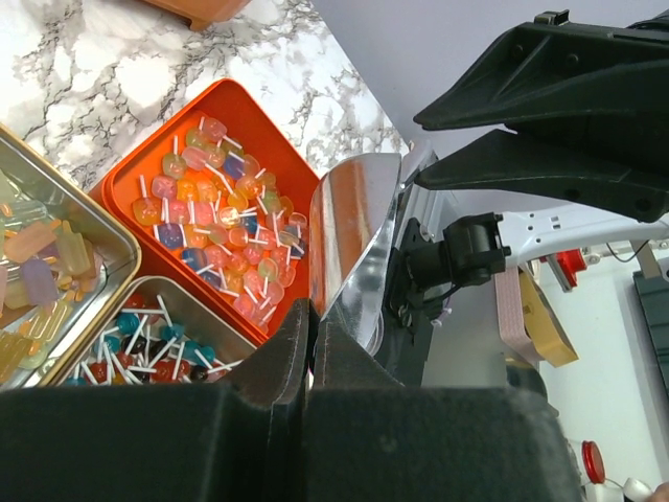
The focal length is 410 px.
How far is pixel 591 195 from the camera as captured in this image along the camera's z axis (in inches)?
8.35

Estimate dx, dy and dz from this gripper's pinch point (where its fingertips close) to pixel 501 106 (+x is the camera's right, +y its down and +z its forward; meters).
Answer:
(0.084, -0.089, 0.042)

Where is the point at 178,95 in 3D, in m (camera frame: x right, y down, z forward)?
(-0.151, -0.152, 0.385)

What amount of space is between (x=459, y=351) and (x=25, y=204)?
0.620 meters

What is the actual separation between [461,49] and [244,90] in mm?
466

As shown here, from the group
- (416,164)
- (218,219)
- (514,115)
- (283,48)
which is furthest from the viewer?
(416,164)

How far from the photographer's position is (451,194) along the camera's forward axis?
0.863 m

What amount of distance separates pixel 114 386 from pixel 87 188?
0.316 meters

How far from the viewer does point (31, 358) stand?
232 millimetres

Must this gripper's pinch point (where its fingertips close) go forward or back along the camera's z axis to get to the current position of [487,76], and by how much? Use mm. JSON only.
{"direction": "forward", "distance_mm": 63}

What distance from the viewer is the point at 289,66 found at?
541mm

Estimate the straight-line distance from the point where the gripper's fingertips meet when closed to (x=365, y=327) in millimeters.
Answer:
21

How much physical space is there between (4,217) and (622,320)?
2026 mm

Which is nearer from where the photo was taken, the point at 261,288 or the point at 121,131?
the point at 121,131

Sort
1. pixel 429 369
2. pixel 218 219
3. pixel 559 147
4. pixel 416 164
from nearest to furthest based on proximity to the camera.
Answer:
pixel 559 147 < pixel 218 219 < pixel 429 369 < pixel 416 164

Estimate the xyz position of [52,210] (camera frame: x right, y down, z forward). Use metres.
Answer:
(-0.180, -0.029, 0.256)

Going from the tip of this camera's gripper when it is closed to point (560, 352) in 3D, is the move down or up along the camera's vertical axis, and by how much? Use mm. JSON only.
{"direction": "down", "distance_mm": 177}

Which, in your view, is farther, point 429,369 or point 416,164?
point 416,164

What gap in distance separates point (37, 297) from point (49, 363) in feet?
0.130

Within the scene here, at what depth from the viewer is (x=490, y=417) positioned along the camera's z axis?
31mm

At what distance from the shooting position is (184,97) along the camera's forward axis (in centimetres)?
39.0

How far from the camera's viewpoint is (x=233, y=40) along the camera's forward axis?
1.541ft

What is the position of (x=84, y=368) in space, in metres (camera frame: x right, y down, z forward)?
(-0.156, 0.069, 0.250)

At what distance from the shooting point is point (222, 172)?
1.286ft

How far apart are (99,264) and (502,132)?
0.272 meters

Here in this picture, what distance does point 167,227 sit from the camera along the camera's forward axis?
1.080ft

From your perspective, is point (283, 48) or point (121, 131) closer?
point (121, 131)
